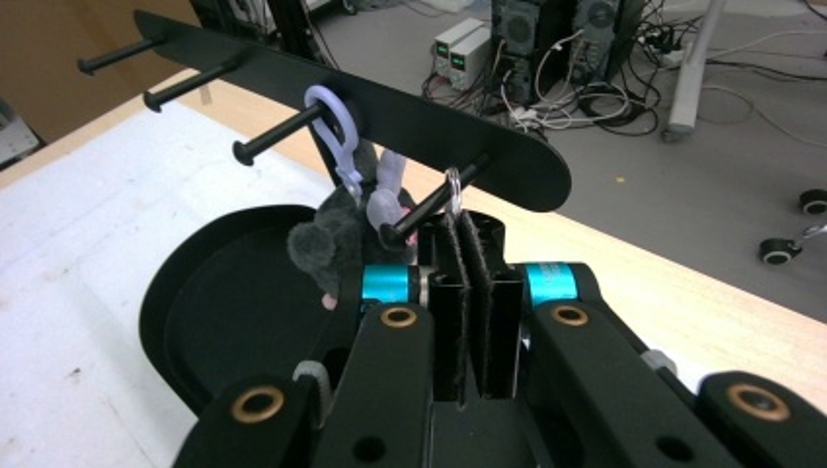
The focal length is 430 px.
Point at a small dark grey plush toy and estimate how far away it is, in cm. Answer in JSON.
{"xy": [334, 244], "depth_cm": 15.8}
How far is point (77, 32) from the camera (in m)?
1.462
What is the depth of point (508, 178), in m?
0.123
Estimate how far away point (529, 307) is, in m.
0.080
